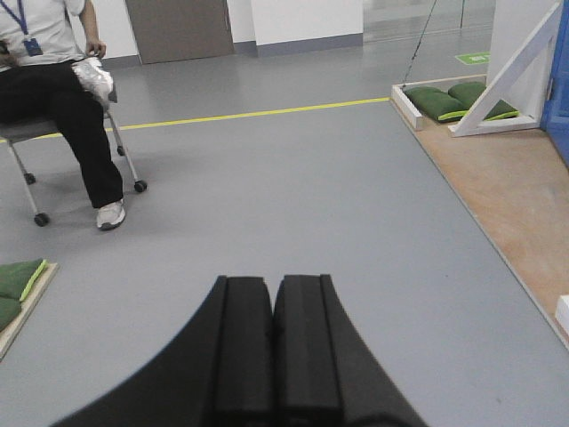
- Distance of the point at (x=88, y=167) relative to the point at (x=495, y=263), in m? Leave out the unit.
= 1.52
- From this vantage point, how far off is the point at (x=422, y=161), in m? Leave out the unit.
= 2.01
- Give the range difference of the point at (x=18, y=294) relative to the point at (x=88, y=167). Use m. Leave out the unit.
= -0.31
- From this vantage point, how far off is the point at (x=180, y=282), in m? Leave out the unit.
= 1.50
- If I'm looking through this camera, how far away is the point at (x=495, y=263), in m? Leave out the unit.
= 1.39
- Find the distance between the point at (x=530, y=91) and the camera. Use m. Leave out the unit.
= 2.13
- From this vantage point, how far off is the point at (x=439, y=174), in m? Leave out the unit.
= 1.89
